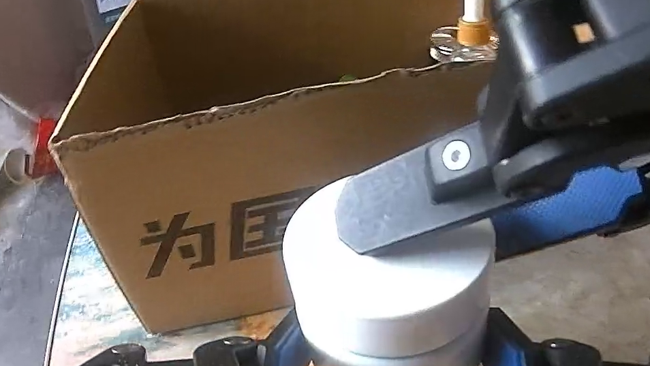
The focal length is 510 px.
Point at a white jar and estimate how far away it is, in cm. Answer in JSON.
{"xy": [393, 326], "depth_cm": 10.1}
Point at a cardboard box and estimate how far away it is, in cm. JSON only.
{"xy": [227, 65], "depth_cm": 37.4}
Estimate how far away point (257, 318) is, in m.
0.240
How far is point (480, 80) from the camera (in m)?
0.193
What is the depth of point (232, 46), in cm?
36.6
